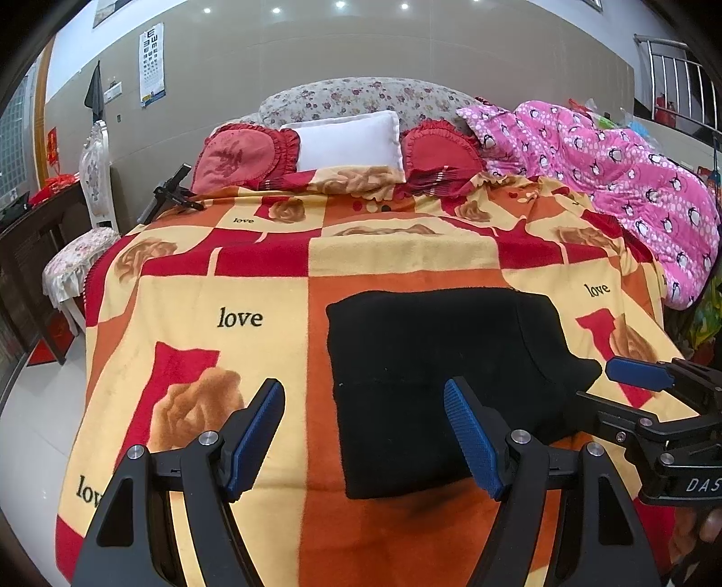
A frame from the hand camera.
Please report the distance between the lens and the point at column 425, row 184. I need it in m. Answer: 0.713 metres
Please report the distance between the lens and the point at column 283, row 468. I need it in m. Answer: 0.163 metres
Please report the distance between the lens and the point at column 283, row 95. I need it in m. Answer: 0.752 metres
Please report the distance between the lens and the point at column 344, row 157. I need it in m. Answer: 0.712 metres
